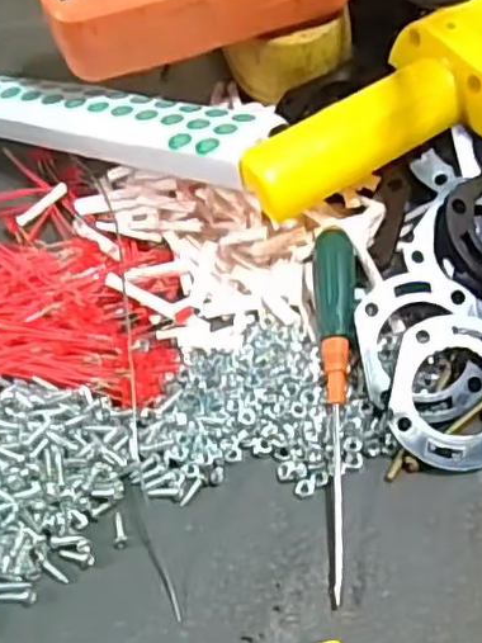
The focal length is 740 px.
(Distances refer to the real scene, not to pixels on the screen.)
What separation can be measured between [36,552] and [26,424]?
0.049 metres

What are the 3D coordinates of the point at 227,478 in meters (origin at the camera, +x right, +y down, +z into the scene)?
(-0.005, 0.061, 0.284)

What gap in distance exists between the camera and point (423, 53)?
323 mm

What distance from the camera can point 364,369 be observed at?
0.950 ft

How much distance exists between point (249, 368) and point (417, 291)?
0.240 ft

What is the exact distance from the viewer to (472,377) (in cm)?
28.5

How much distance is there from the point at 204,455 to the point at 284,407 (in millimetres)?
37

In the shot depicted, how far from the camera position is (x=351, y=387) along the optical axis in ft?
0.950

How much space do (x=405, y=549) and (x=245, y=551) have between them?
6.0 cm

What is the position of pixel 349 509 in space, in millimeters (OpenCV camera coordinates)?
(41, 71, 273)

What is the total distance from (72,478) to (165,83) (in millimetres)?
221

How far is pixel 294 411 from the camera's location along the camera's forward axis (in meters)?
0.287

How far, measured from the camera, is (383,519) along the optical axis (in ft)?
0.879

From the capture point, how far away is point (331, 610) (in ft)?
0.825

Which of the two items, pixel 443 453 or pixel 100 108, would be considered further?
pixel 100 108

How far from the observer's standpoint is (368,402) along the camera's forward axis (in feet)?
0.939

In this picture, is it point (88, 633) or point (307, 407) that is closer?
point (88, 633)

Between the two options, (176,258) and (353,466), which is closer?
(353,466)

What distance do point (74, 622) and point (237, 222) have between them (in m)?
0.177

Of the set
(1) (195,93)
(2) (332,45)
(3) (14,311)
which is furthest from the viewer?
(1) (195,93)

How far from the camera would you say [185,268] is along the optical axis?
0.329m

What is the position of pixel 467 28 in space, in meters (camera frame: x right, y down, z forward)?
(0.092, -0.116, 0.320)

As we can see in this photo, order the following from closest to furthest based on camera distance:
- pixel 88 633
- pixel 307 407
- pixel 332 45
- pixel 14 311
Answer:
pixel 88 633, pixel 307 407, pixel 14 311, pixel 332 45
